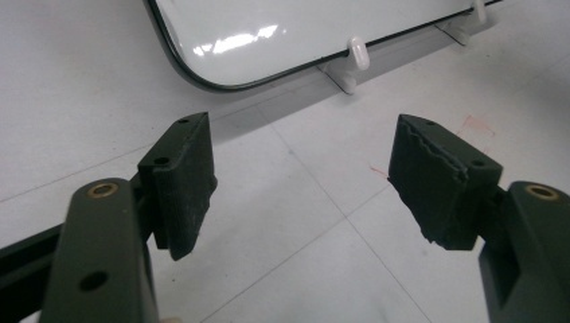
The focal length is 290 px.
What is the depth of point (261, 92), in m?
0.200
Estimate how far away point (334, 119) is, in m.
0.200
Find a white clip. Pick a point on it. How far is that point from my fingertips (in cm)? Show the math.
Where the fingertips would meet: pixel (298, 149), depth ≈ 10.8 cm
White clip: pixel (340, 69), depth ≈ 20.8 cm
Forward = object depth − fingertip depth = 20.8 − 10.8 = 10.0 cm
Right of the fingertips ≈ 3.5 cm
Down from the fingertips ≈ -6.1 cm
Straight-line distance = √(forward² + right² + down²) = √(10.0² + 3.5² + (-6.1)²) = 12.2 cm
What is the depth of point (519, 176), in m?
0.210
